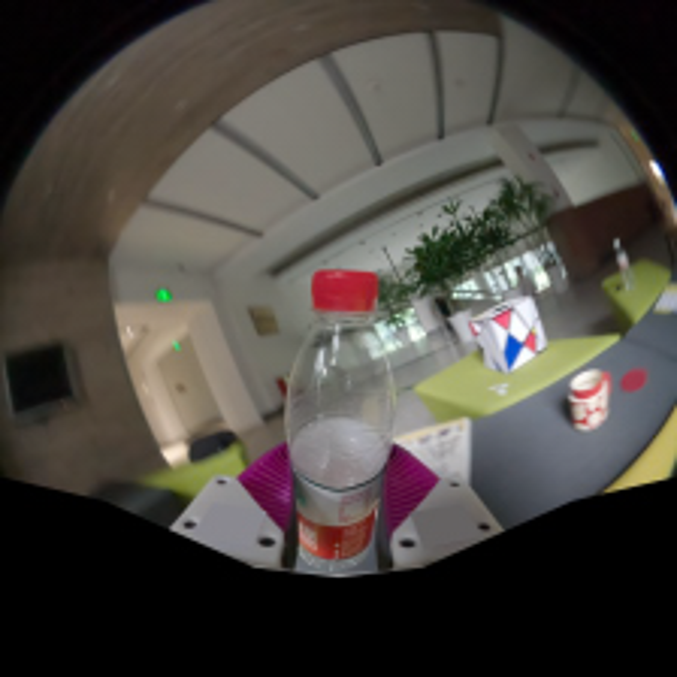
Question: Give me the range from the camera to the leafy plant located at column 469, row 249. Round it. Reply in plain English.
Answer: Along the camera's viewing axis, the leafy plant located at column 469, row 249 is 11 ft out.

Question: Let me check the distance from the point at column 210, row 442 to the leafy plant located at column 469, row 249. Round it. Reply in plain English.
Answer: Straight-line distance, the point at column 210, row 442 to the leafy plant located at column 469, row 249: 13 ft.

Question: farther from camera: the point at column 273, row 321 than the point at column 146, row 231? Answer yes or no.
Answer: yes

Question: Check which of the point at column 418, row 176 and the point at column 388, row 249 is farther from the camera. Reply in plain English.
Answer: Between the point at column 418, row 176 and the point at column 388, row 249, the object deeper in the scene is the point at column 388, row 249.

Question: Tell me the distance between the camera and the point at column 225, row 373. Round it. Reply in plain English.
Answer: The point at column 225, row 373 appears at a camera distance of 15 ft.

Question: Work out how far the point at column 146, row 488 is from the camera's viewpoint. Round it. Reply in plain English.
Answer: Looking through the camera, the point at column 146, row 488 is about 4 ft away.

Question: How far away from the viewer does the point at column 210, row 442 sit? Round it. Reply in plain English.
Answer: The point at column 210, row 442 has a depth from the camera of 5 ft.

